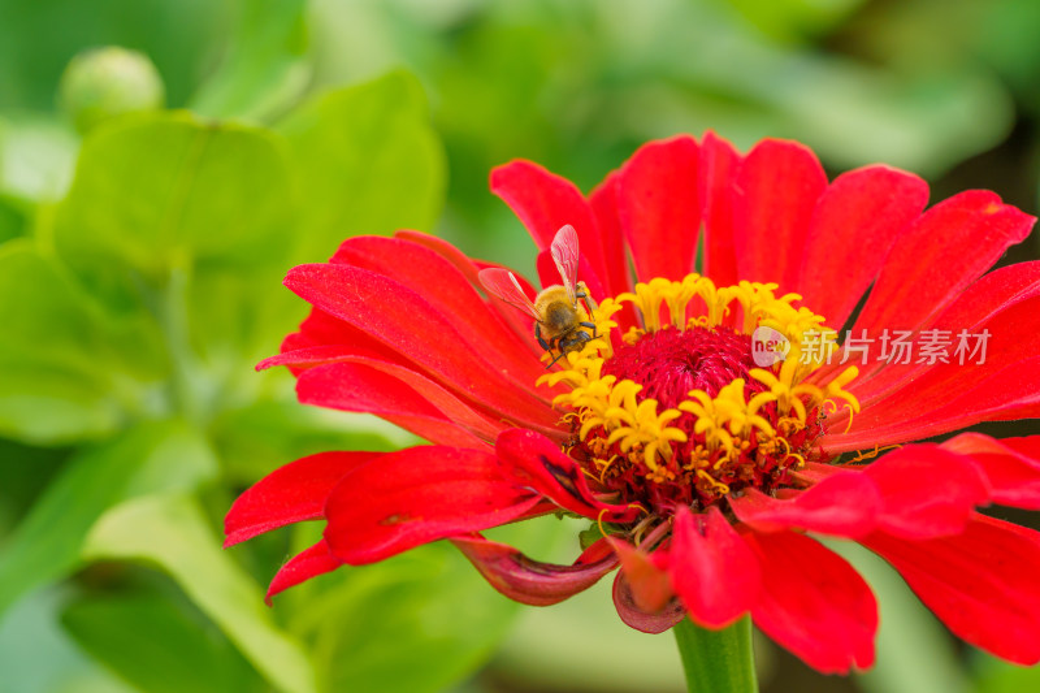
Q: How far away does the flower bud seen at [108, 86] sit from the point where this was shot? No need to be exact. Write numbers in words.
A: twenty centimetres
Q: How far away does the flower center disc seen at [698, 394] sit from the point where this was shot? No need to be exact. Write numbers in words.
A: seventeen centimetres
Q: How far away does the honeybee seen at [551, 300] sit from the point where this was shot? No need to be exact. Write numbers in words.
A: eighteen centimetres
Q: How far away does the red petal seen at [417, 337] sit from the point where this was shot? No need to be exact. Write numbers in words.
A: seventeen centimetres
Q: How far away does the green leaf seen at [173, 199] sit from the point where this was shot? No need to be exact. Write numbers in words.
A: nineteen centimetres
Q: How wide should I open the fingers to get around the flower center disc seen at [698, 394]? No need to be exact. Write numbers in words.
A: three centimetres
